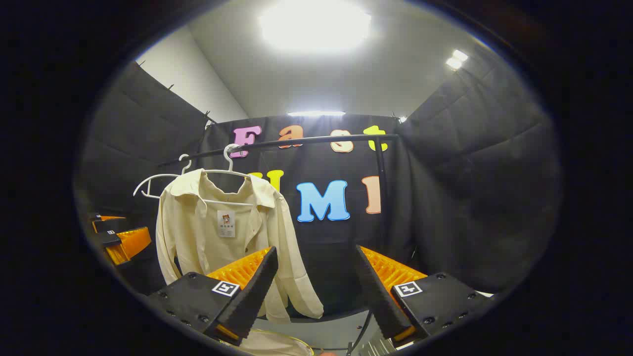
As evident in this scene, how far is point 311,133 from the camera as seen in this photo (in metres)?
1.231

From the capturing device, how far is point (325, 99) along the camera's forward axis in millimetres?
2252

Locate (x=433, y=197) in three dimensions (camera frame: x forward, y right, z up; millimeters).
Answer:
(796, 726, -109)

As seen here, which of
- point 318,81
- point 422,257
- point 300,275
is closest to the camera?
point 300,275

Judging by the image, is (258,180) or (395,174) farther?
(395,174)

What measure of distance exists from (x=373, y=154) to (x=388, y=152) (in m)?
0.136

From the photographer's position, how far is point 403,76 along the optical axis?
153.5cm

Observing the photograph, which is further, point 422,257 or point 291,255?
point 422,257

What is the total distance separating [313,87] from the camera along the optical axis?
1986 millimetres

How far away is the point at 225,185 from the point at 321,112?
3.684 feet

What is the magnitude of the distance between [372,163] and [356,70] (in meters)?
1.637

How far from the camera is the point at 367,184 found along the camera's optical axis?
108.1cm

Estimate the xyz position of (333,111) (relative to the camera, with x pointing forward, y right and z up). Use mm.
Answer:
(1388, 145, 768)

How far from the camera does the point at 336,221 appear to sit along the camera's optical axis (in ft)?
3.353

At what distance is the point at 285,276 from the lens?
0.402m

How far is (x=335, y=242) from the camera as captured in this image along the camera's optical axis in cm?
97.8

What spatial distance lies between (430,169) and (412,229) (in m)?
0.494

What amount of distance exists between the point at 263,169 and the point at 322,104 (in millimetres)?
1937

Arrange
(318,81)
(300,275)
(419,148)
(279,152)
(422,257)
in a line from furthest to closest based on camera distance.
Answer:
(318,81)
(279,152)
(419,148)
(422,257)
(300,275)

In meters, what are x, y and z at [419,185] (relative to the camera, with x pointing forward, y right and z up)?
(0.927, 0.700, -0.027)

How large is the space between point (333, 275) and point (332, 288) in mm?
126

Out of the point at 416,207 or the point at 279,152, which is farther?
the point at 279,152

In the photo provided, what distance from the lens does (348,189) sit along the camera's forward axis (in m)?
1.080
